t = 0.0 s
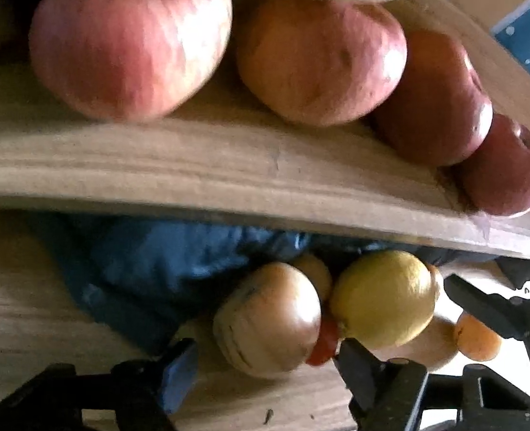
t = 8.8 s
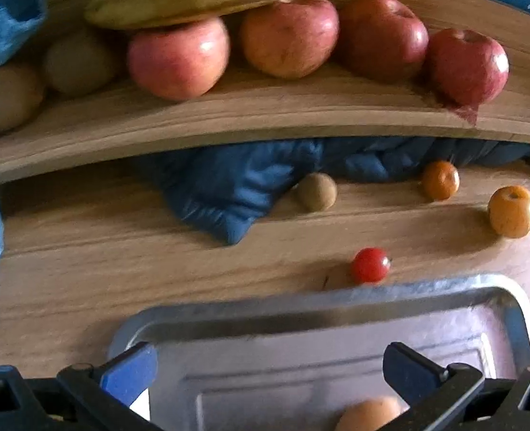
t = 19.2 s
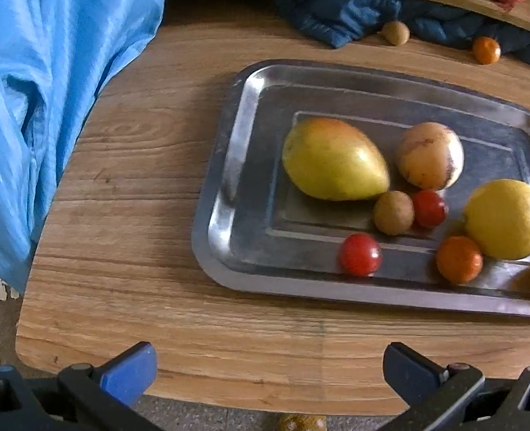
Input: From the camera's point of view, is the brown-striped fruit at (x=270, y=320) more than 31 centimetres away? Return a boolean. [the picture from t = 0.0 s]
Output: false
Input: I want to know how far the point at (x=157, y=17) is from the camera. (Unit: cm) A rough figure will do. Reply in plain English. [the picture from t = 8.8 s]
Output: Roughly 16 centimetres from the viewpoint.
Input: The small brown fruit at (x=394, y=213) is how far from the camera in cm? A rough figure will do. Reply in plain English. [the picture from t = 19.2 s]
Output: I'd say 20 centimetres.
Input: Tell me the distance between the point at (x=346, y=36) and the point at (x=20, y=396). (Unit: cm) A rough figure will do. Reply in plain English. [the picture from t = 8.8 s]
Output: Around 26 centimetres.
